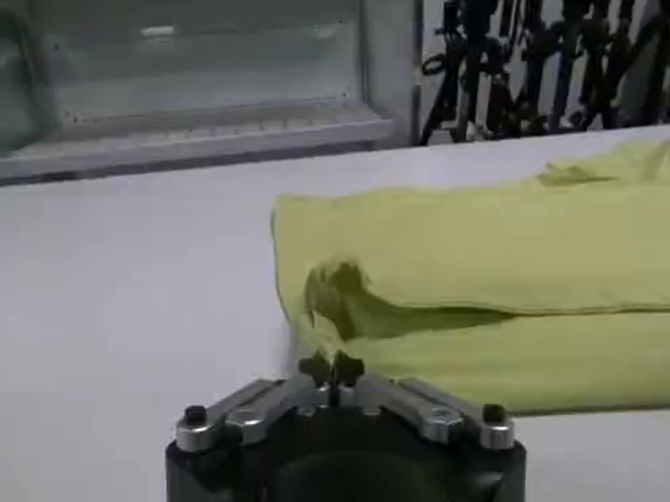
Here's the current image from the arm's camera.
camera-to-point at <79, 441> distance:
19 cm.
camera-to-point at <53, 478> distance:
18 cm.
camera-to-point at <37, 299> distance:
30 cm.
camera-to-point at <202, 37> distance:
123 cm.
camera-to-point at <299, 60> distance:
130 cm.
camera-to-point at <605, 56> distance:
139 cm.
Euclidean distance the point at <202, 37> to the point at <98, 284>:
112 cm.
